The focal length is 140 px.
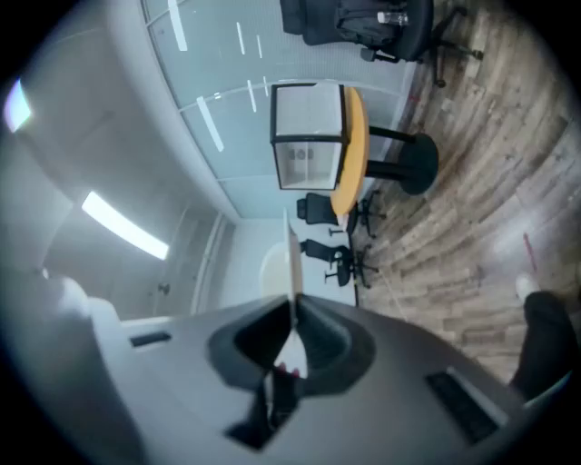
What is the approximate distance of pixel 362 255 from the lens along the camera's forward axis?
75.87 inches

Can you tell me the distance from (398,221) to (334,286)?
146.5 cm

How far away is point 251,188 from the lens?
201.6 cm

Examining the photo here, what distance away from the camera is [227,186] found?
200.1 cm

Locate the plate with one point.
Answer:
[293, 263]

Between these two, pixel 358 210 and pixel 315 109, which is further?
pixel 358 210

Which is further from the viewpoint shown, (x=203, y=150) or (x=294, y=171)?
(x=203, y=150)

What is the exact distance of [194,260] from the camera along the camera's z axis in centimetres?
241.4

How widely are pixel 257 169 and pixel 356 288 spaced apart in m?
2.427

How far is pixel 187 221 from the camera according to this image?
7.812 feet

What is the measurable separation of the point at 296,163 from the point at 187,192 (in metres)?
2.201

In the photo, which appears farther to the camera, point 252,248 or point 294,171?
point 252,248

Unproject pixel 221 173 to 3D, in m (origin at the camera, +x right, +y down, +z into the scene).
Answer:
(-1.046, -0.812, 1.767)

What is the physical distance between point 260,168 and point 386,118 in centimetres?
158.3

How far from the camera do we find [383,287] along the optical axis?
1.401 meters

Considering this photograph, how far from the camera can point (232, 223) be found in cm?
294.0

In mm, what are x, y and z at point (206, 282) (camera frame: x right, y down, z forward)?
(-1492, 915, 2038)

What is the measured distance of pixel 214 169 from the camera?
1.695 metres
